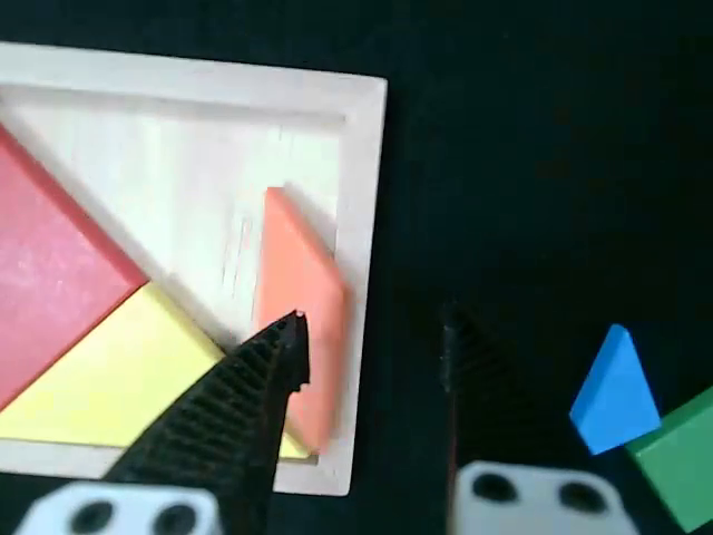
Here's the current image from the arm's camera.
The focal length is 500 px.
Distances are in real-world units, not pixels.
The segment joining the spot at (651, 346) and the spot at (139, 290) has a length of 6.1 in.
Between the spot at (242, 458) and the spot at (398, 419), the one lying at greater depth is the spot at (398, 419).
Comparing the spot at (675, 89) with the spot at (484, 516), the nearer to the camera is the spot at (484, 516).
The spot at (651, 346) appears at a camera distance of 6.2 in.
The distance from the camera to the spot at (139, 290) comes out to 5.8 in.
In this image, the depth of the spot at (52, 329) is roughly 5.8 in.
The actual distance between the spot at (242, 458) and the spot at (484, 516) is close to 1.5 in.
